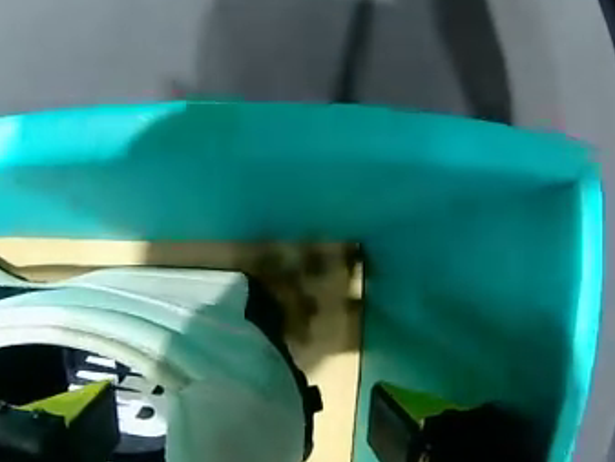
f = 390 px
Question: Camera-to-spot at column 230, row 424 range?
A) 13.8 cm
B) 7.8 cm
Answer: B

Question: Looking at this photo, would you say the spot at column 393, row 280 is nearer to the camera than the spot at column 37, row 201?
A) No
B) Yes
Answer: A

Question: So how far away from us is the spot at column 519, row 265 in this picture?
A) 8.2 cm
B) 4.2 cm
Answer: A

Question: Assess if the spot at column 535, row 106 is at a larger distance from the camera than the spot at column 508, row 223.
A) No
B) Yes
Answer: B

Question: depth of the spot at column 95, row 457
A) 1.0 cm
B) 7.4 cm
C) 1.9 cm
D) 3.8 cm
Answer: B

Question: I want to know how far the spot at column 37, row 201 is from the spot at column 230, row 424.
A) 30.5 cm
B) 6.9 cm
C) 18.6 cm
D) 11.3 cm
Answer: B

